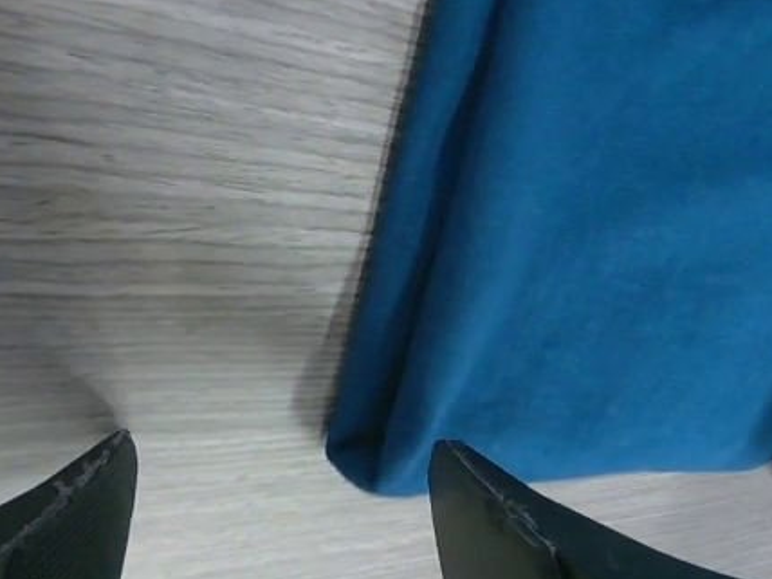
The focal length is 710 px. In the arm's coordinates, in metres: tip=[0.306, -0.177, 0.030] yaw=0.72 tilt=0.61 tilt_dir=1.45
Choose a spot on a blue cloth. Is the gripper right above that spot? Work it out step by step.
Blue cloth: at (628, 219)
Spot straight below the gripper: (249, 406)
Error right in the image ≈ 0.091 m
Error up in the image ≈ 0.037 m
Image right, in the arm's axes = (cos(yaw), sin(yaw)) = (cos(0.72), sin(0.72)) = (0.752, 0.659)
Image up, in the arm's axes = (-sin(yaw), cos(yaw)) = (-0.659, 0.752)
Move = error right · image right + error up · image up = 0.091 · (0.752, 0.659) + 0.037 · (-0.659, 0.752) = (0.044, 0.088) m
New position = tip + move = (0.306, -0.177) + (0.044, 0.088) = (0.350, -0.089) m
Length of the move = √(0.044² + 0.088²) = 0.098 m
Lined up (within 0.02 m)? 0.098 ≥ 0.02, so no
